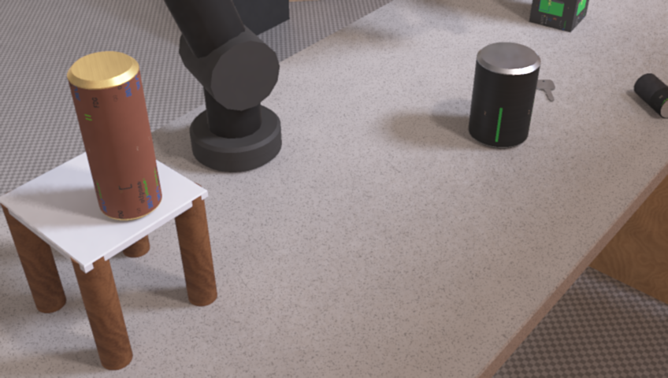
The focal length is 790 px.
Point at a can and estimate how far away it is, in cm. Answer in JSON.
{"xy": [116, 134], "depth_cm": 60.2}
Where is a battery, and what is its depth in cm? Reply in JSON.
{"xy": [653, 93], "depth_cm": 101.2}
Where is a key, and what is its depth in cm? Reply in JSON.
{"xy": [547, 87], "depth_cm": 106.8}
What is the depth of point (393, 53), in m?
1.155
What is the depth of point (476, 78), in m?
0.932
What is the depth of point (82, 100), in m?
0.586
